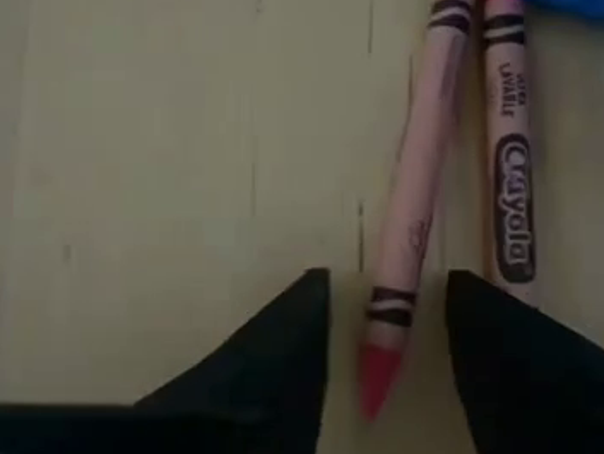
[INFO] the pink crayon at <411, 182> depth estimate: 10.8 cm.
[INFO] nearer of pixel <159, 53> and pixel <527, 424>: Pixel <527, 424>.
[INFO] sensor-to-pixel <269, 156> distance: 11.4 cm.
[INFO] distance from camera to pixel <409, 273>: 10.5 cm.
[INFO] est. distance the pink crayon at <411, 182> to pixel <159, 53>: 6.0 cm.
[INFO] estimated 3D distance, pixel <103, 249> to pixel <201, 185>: 2.3 cm.
